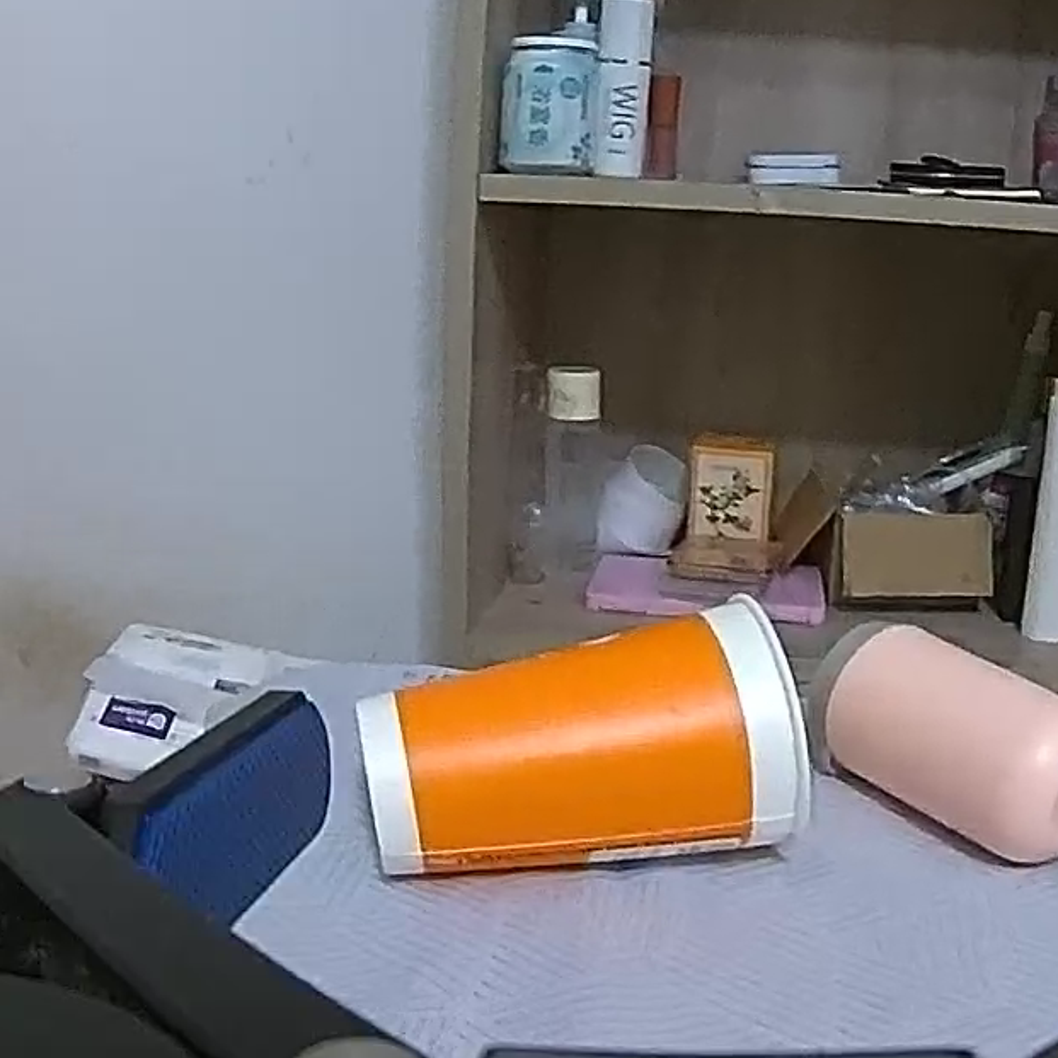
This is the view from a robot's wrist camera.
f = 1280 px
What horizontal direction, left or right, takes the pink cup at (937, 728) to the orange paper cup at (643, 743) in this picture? left
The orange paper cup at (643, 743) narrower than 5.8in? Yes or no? Yes.
